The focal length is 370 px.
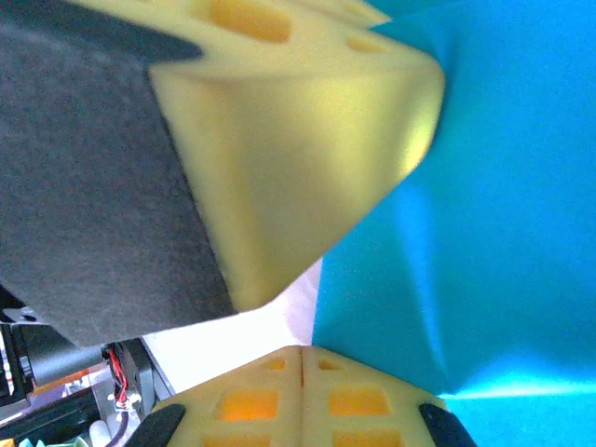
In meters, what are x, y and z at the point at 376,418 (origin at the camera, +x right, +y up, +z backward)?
(0.013, -0.032, -0.060)

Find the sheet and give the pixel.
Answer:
(466,233)

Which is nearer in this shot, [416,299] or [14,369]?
[416,299]

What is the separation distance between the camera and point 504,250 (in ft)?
0.171

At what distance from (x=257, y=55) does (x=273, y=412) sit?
0.056m

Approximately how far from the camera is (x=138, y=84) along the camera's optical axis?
2.7cm

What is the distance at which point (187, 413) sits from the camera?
62 millimetres

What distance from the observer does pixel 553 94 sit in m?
0.045

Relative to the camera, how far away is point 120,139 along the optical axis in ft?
0.099

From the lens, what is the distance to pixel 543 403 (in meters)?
0.053

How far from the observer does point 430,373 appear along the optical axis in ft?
0.219

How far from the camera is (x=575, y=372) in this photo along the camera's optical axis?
49 millimetres

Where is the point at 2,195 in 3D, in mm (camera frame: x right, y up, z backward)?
(-28, 3, -35)

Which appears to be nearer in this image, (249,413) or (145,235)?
(145,235)

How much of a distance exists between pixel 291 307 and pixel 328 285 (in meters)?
0.023

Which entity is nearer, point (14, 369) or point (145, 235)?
point (145, 235)

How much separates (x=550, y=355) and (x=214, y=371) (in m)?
0.139
